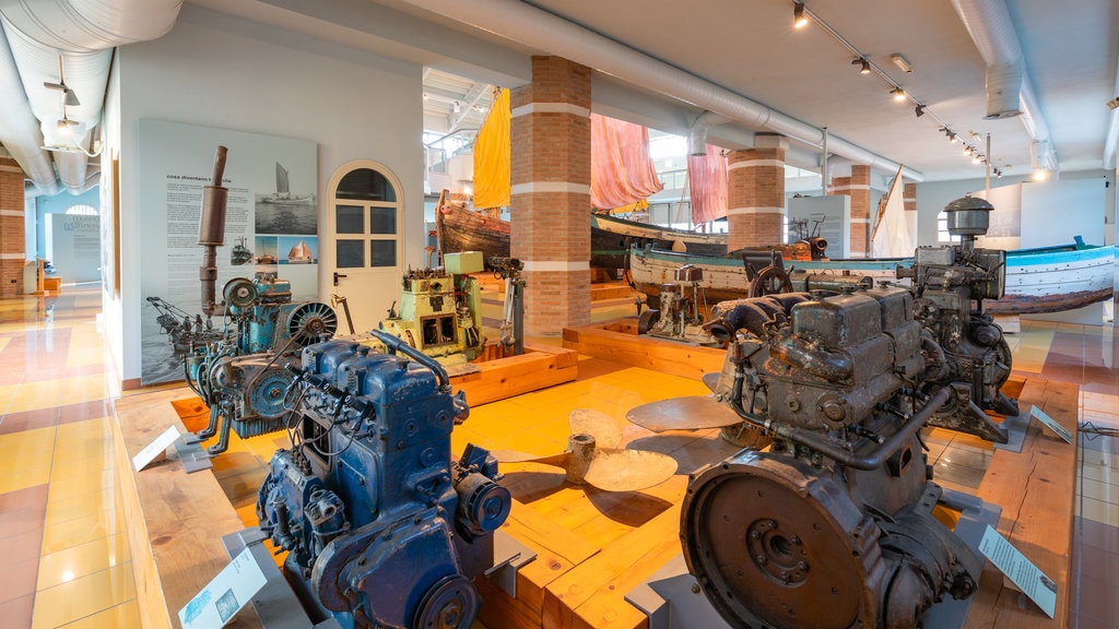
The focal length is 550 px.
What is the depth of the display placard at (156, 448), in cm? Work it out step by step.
Endpoints: (134, 469), (179, 431)
Real size ≈ 30.2 cm
Size in pixels = √((179 − 134)² + (469 − 431)²) = 59 px
Distance from the camera = focal length × real size ÷ size in pixels = 550 × 30.2 ÷ 59 = 281.5 cm
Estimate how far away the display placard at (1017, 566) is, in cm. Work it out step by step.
Endpoints: (982, 536), (1055, 605)
Real size ≈ 33.4 cm
Size in pixels = √((1055 − 982)² + (605 − 536)²) = 100 px
Distance from the camera = focal length × real size ÷ size in pixels = 550 × 33.4 ÷ 100 = 183.7 cm
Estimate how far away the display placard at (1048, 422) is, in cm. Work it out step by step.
Endpoints: (1029, 408), (1072, 441)
Real size ≈ 33.5 cm
Size in pixels = √((1072 − 1029)² + (441 − 408)²) = 54 px
Distance from the camera = focal length × real size ÷ size in pixels = 550 × 33.5 ÷ 54 = 341.2 cm
